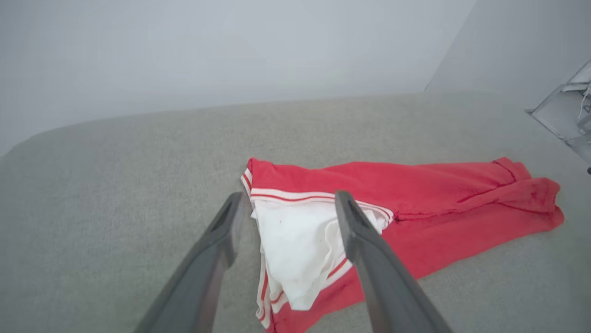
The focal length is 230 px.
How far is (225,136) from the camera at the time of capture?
14.47 inches

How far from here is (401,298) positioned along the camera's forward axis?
6.3 centimetres

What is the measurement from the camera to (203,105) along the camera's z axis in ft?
1.801

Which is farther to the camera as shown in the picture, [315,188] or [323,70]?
[323,70]

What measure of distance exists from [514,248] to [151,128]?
0.565m

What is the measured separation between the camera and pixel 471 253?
277 mm

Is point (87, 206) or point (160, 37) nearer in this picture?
point (87, 206)

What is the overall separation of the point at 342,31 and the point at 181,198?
500 millimetres

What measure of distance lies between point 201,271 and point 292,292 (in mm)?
168

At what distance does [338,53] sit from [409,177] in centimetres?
38.9

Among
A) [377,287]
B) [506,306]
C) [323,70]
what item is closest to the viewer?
[377,287]

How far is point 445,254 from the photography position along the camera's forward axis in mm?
271

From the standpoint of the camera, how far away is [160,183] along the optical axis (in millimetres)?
296

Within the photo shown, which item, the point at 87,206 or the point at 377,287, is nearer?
the point at 377,287

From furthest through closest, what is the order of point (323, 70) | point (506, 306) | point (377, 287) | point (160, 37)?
point (323, 70) → point (160, 37) → point (506, 306) → point (377, 287)

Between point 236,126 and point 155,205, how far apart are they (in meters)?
0.173

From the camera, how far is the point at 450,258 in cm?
26.9

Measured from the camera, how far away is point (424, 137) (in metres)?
0.405

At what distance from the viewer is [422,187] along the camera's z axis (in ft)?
1.040

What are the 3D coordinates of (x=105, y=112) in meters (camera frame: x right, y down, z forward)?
(-0.412, -0.103, 0.483)

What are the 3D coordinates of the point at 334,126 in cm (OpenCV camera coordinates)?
(7.2, -5.9, 40.6)

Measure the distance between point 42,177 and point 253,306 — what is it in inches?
12.84

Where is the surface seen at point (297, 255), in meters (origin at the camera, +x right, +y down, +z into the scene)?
(0.003, 0.100, 0.235)
